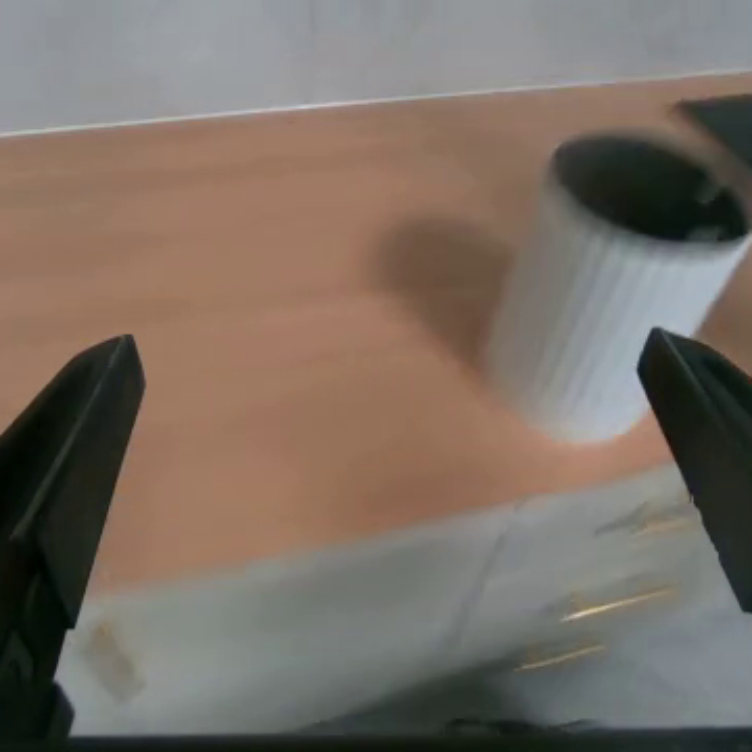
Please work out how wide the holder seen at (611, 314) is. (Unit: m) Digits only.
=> 0.127
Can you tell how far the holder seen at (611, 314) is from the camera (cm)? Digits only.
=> 44.0
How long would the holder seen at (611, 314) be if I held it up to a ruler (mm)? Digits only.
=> 227
